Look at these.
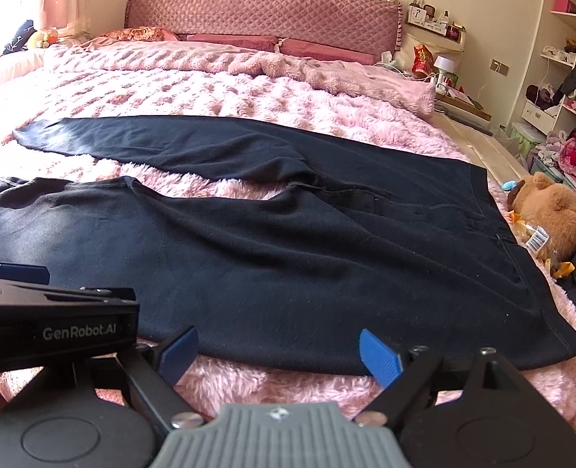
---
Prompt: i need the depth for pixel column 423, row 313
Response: ~0.231 m

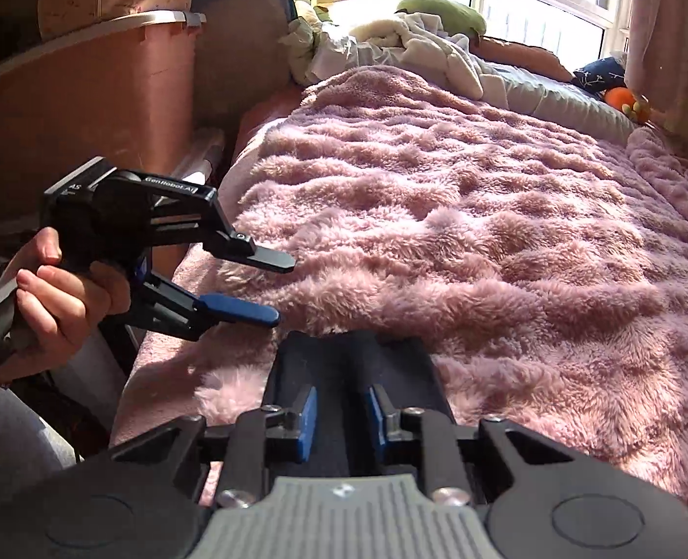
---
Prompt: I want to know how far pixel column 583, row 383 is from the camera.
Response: ~0.233 m

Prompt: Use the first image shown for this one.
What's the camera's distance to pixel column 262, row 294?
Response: ~0.249 m

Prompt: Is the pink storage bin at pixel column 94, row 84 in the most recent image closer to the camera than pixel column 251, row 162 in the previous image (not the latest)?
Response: no

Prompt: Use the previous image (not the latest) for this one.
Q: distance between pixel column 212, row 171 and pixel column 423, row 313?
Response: ~0.288 m

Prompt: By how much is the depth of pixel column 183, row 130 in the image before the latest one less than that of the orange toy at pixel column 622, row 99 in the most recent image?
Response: 0.567 m

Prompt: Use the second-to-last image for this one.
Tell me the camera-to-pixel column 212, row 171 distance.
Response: ~0.377 m

